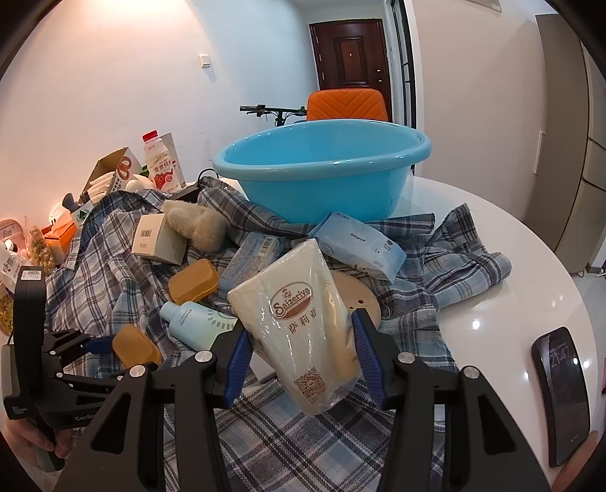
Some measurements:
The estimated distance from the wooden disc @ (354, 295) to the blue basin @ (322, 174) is 106 mm.
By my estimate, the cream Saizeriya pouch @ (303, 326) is 108 mm from the camera.
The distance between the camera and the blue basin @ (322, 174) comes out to 187 mm.
